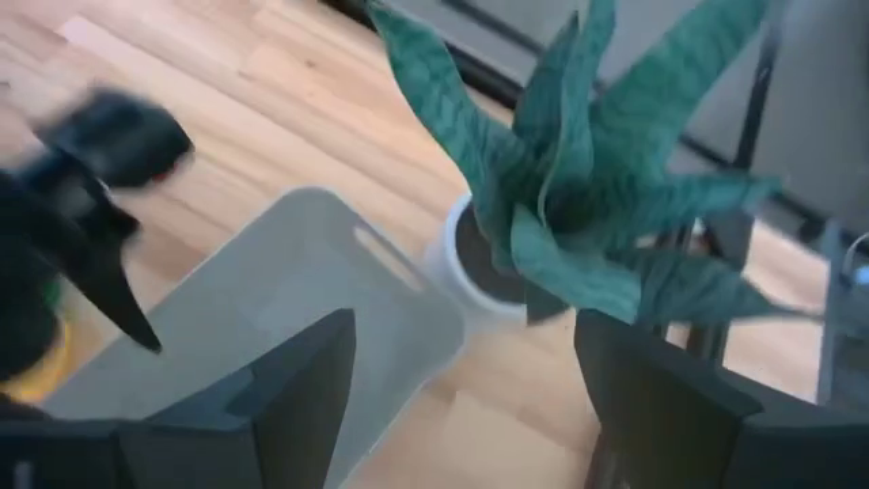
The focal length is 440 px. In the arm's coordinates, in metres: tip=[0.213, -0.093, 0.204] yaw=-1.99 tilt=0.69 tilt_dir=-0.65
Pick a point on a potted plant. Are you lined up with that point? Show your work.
Potted plant: pixel (577, 192)
Spot straight below the gripper: (387, 364)
Gap right in the picture ≈ 0.075 m
Gap up in the picture ≈ 0.075 m
Picture right, in the arm's axes = (cos(yaw), sin(yaw)) = (cos(-1.99), sin(-1.99)) = (-0.407, -0.913)
Picture up, in the arm's axes = (-sin(yaw), cos(yaw)) = (0.913, -0.407)
Move = gap right × picture right + gap up × picture up = 0.075 × (-0.407, -0.913) + 0.075 × (0.913, -0.407) = (0.038, -0.099) m
Goal = tip + move = (0.213, -0.093) + (0.038, -0.099) = (0.251, -0.192) m
Length of the move = √(0.038² + (-0.099)²) = 0.106 m
Lined up (within 0.02 m)? 0.106 ≥ 0.02, so no
